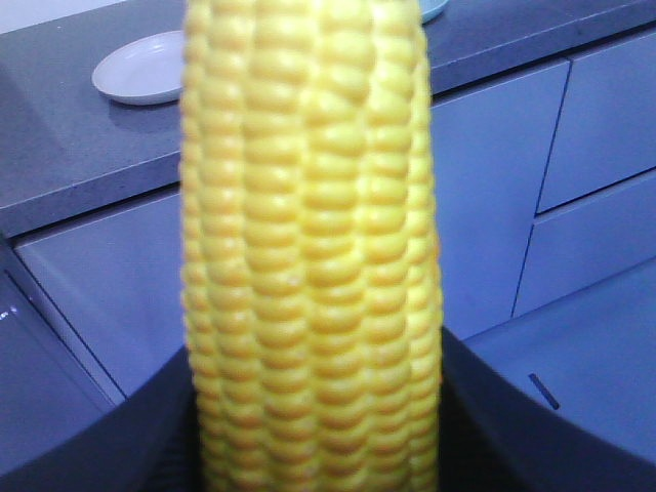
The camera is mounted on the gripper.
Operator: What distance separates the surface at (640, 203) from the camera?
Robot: 1095 millimetres
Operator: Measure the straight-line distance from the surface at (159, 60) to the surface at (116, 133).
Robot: 189 millimetres
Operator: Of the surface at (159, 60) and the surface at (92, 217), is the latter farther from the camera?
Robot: Nope
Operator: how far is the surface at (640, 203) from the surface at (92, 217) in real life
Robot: 1082 millimetres
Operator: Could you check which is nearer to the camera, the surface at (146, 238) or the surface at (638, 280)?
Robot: The surface at (146, 238)
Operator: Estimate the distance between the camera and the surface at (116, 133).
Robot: 669 millimetres
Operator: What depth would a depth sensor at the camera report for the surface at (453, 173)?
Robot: 840 millimetres
